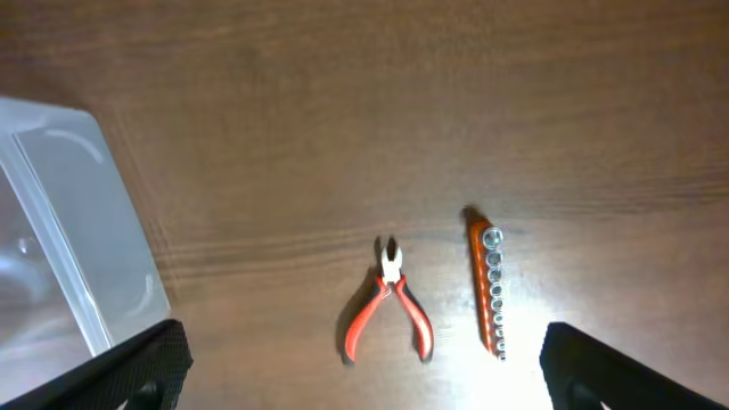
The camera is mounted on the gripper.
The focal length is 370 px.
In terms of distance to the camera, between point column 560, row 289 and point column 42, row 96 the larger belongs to point column 560, row 289.
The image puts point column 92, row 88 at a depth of 25.5 cm.
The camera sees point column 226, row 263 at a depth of 29.0 cm.
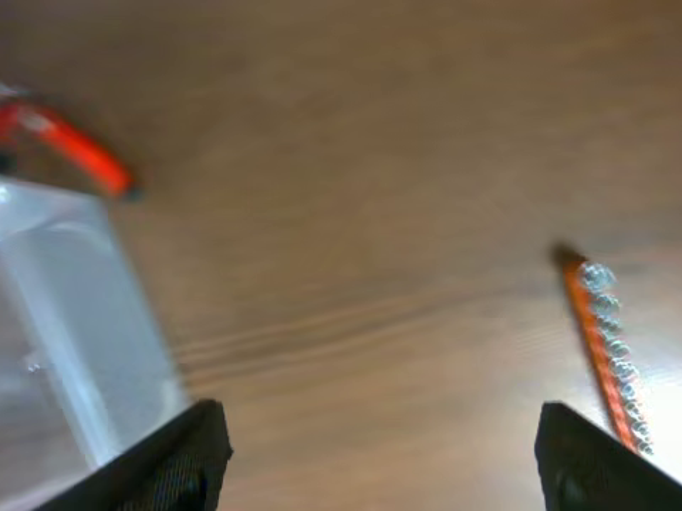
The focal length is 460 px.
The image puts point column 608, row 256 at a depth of 26.4 cm.
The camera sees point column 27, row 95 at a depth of 30.1 cm.
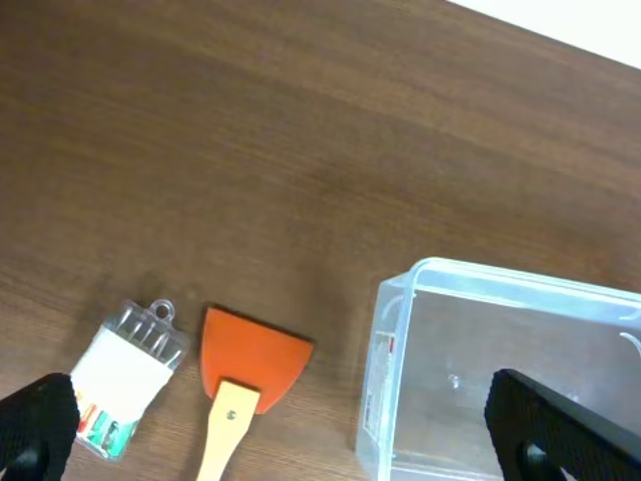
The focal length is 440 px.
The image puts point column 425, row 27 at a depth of 46.2 cm.
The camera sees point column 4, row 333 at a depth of 33.6 cm.
